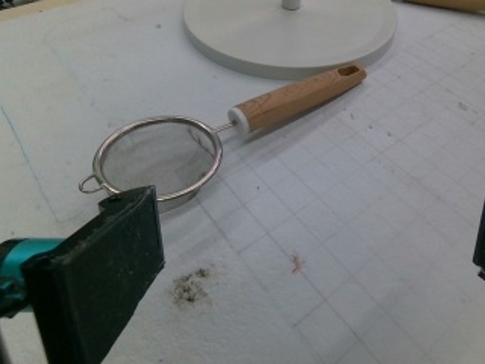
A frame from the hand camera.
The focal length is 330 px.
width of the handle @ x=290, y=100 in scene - 0.02 metres.
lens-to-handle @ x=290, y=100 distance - 0.22 metres.
